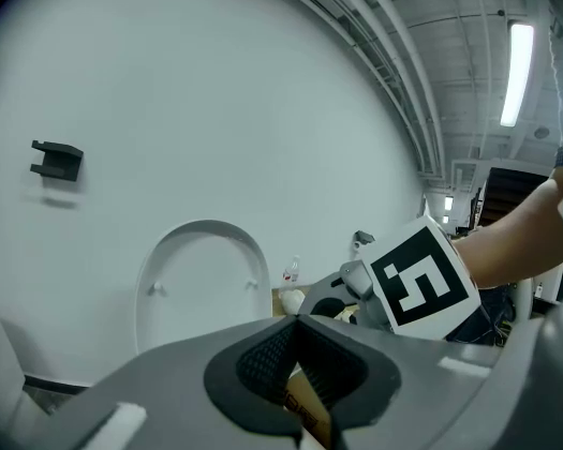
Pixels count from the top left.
The lid at pixel x=203, y=282 is at a depth of 377 mm.
As for point x=359, y=120 and point x=262, y=271, the farther away is point x=359, y=120.
In camera coordinates, point x=203, y=166 has a depth of 556 mm.
Of point x=316, y=226 and point x=209, y=167, nearest the camera position is point x=209, y=167.
Measured from the camera, point x=300, y=260 is 881 mm away.
The distance separating the lid at pixel x=203, y=282 and point x=300, y=260 is roughly 593 mm.
As far as I can tell, point x=315, y=270 is 968 mm from the camera.
The distance of point x=262, y=271 from point x=203, y=166 is about 429 mm.
